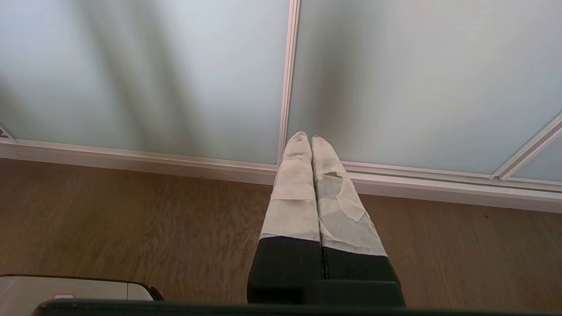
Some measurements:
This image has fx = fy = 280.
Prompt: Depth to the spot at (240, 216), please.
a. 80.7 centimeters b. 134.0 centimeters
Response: a

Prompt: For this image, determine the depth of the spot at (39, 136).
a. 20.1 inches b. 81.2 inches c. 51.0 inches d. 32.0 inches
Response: d

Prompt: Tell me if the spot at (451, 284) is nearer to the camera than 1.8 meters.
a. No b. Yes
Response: b

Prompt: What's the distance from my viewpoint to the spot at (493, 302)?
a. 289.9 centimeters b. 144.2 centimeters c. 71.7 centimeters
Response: c

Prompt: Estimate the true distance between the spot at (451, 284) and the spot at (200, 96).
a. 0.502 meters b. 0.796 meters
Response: b

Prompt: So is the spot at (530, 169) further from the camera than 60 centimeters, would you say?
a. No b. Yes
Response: b

